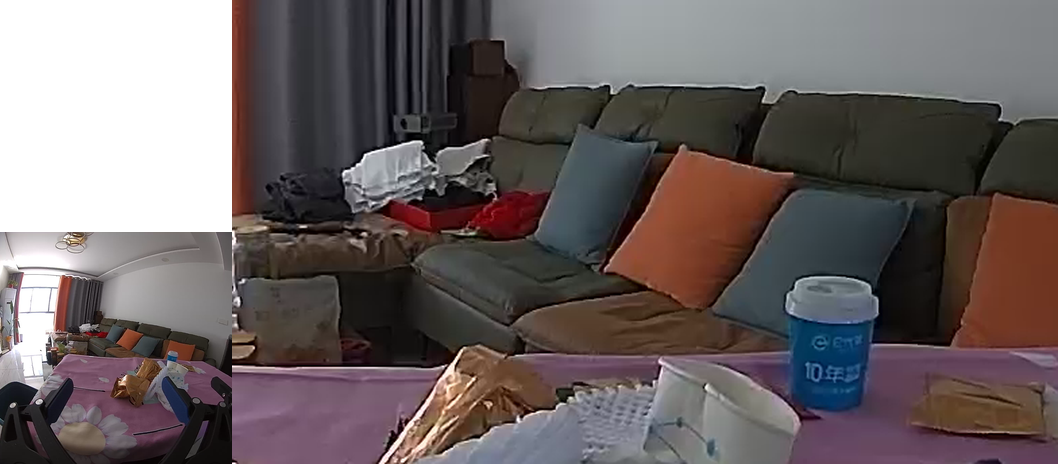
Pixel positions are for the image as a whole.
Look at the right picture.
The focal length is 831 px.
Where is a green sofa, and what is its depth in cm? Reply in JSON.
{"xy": [870, 179], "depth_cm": 187.5}
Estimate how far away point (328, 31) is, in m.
3.733
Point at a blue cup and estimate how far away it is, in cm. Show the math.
Location: (830, 348)
Opposite edges: (788, 345), (871, 345)
Size in the image = 871 − 788 = 83 px
Physical size ≈ 5.3 cm
Depth = focal length × physical size ÷ size in the image = 831 × 5.3 ÷ 83 = 53.1 cm
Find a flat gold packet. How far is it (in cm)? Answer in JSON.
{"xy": [985, 405], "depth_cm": 46.4}
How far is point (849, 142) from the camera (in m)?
1.958
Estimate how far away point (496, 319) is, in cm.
209.3
